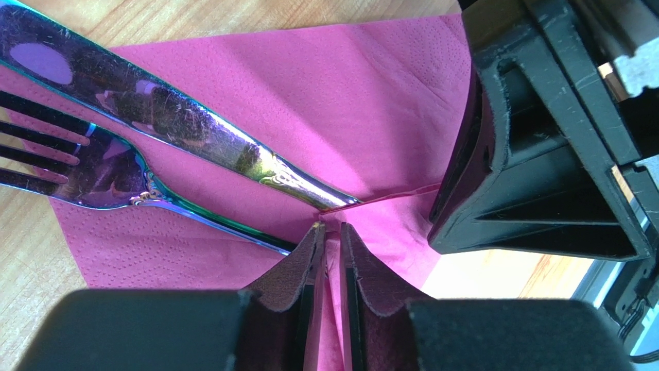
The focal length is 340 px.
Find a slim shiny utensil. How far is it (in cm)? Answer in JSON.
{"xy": [47, 52], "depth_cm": 9.7}
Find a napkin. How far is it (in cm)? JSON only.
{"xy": [344, 93], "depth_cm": 14.6}
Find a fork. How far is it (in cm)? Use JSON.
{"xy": [99, 176], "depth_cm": 11.0}
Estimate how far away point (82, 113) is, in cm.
10.6
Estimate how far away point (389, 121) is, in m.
0.159
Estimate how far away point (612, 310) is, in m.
0.306
